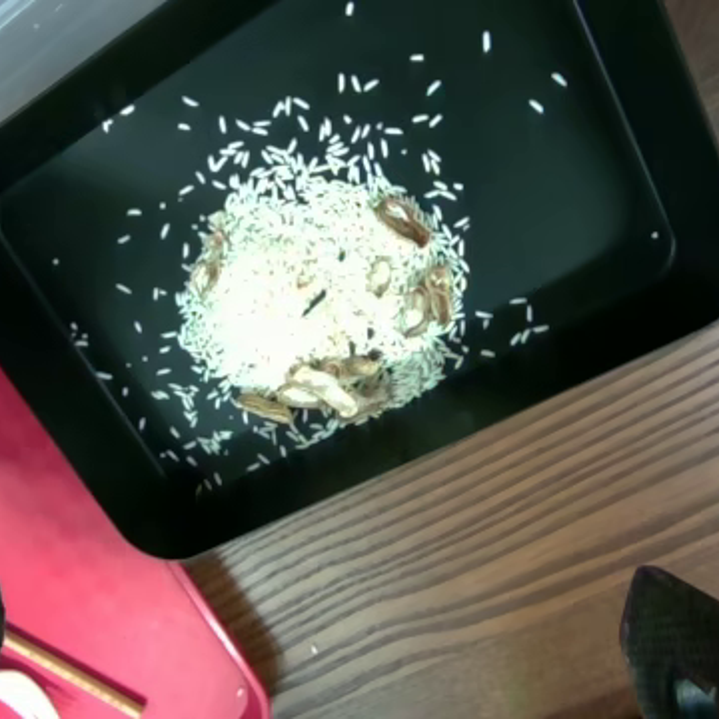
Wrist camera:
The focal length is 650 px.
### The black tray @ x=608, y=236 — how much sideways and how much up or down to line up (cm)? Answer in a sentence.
The move is 12 centimeters right and 1 centimeter up.

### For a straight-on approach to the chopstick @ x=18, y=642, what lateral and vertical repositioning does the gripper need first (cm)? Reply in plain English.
16 centimeters left and 22 centimeters down to line up with the chopstick @ x=18, y=642.

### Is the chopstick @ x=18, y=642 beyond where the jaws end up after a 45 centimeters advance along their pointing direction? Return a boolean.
false

